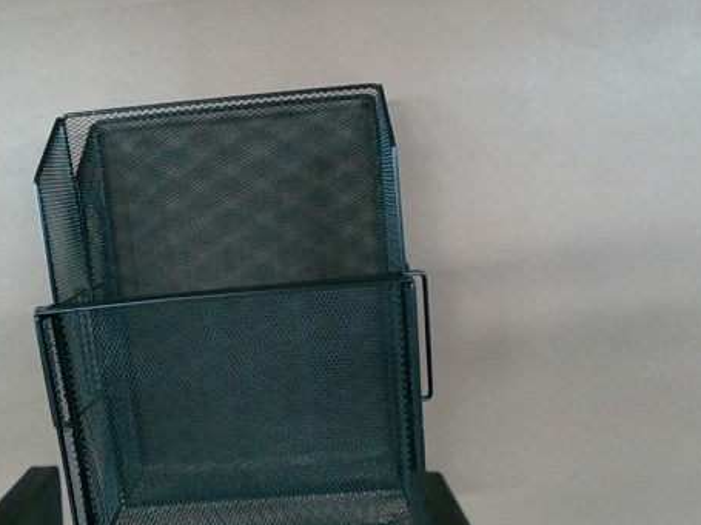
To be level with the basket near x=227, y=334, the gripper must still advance 14.8 inches.
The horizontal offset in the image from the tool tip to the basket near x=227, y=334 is 1.4 inches to the left.
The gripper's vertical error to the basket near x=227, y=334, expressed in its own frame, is 1.7 inches down.
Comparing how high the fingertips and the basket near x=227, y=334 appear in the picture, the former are lower.
